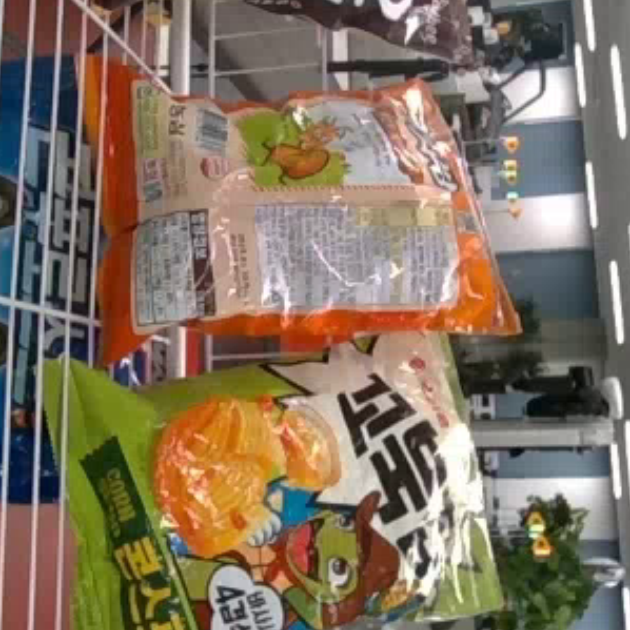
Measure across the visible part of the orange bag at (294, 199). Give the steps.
Real size: about 20.4 cm
Opposite edges: (103, 213), (470, 188)
Size in the image = sqrt((470 - 103)^2 + (213 - 188)^2) = 368 px
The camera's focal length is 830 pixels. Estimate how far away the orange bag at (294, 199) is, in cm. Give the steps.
Depth = focal length * real size / size in the image = 830 * 20.4 / 368 = 46.0 cm
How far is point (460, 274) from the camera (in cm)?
45.1
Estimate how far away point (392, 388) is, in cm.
45.7
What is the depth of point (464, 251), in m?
0.45
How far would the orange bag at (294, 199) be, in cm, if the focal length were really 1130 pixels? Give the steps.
Depth = focal length * real size / size in the image = 1130 * 20.4 / 368 = 62.6 cm
